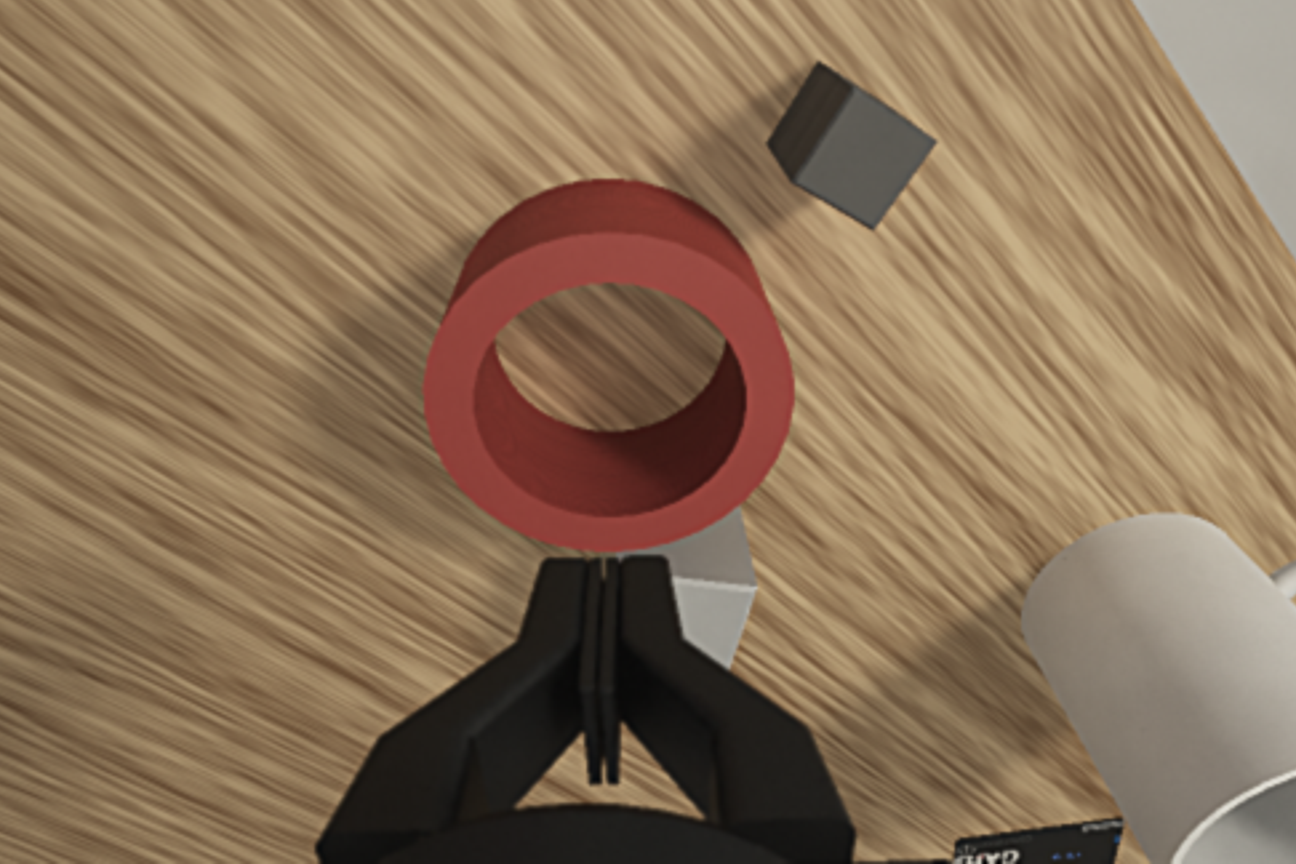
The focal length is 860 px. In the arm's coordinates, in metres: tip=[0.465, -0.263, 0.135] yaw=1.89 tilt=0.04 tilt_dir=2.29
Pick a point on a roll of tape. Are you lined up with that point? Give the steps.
Roll of tape: pixel (596, 465)
Where the gripper would land: (607, 288)
Offset right in the picture ≈ -0.006 m
Offset up in the picture ≈ -0.054 m
Picture right, in the arm's axes = (cos(yaw), sin(yaw)) = (cos(1.89), sin(1.89)) = (-0.314, 0.949)
Picture up, in the arm's axes = (-sin(yaw), cos(yaw)) = (-0.949, -0.314)
Move = offset right × picture right + offset up × picture up = -0.006 × (-0.314, 0.949) + (-0.054) × (-0.949, -0.314) = (0.053, 0.011) m
Goal = tip + move = (0.465, -0.263) + (0.053, 0.011) = (0.518, -0.252) m
Length of the move = √(0.053² + 0.011²) = 0.054 m
Lined up (within 0.02 m)? 0.054 ≥ 0.02, so no
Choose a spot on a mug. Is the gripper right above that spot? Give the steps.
Mug: pixel (1249, 700)
Where the gripper would land: (607, 288)
Offset right in the picture ≈ 0.190 m
Offset up in the picture ≈ -0.108 m
Picture right, in the arm's axes = (cos(yaw), sin(yaw)) = (cos(1.89), sin(1.89)) = (-0.314, 0.949)
Picture up, in the arm's axes = (-sin(yaw), cos(yaw)) = (-0.949, -0.314)
Move = offset right × picture right + offset up × picture up = 0.190 × (-0.314, 0.949) + (-0.108) × (-0.949, -0.314) = (0.043, 0.214) m
Goal = tip + move = (0.465, -0.263) + (0.043, 0.214) = (0.508, -0.049) m
Length of the move = √(0.043² + 0.214²) = 0.218 m
Lined up (within 0.02 m)? 0.218 ≥ 0.02, so no
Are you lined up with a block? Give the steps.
Block: pixel (846, 148)
Where the gripper would land: (607, 288)
Offset right in the picture ≈ 0.062 m
Offset up in the picture ≈ 0.052 m
Picture right, in the arm's axes = (cos(yaw), sin(yaw)) = (cos(1.89), sin(1.89)) = (-0.314, 0.949)
Picture up, in the arm's axes = (-sin(yaw), cos(yaw)) = (-0.949, -0.314)
Move = offset right × picture right + offset up × picture up = 0.062 × (-0.314, 0.949) + 0.052 × (-0.949, -0.314) = (-0.069, 0.043) m
Goal = tip + move = (0.465, -0.263) + (-0.069, 0.043) = (0.396, -0.220) m
Length of the move = √((-0.069)² + 0.043²) = 0.081 m
Lined up (within 0.02 m)? 0.081 ≥ 0.02, so no
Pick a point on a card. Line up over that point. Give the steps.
Card: pixel (1046, 844)
Where the gripper would land: (607, 288)
Offset right in the picture ≈ 0.208 m
Offset up in the picture ≈ -0.315 m
Picture right, in the arm's axes = (cos(yaw), sin(yaw)) = (cos(1.89), sin(1.89)) = (-0.314, 0.949)
Picture up, in the arm's axes = (-sin(yaw), cos(yaw)) = (-0.949, -0.314)
Move = offset right × picture right + offset up × picture up = 0.208 × (-0.314, 0.949) + (-0.315) × (-0.949, -0.314) = (0.234, 0.296) m
Goal = tip + move = (0.465, -0.263) + (0.234, 0.296) = (0.699, 0.033) m
Length of the move = √(0.234² + 0.296²) = 0.377 m
Lined up before moving (within 0.02 m)? 0.377 ≥ 0.02, so no
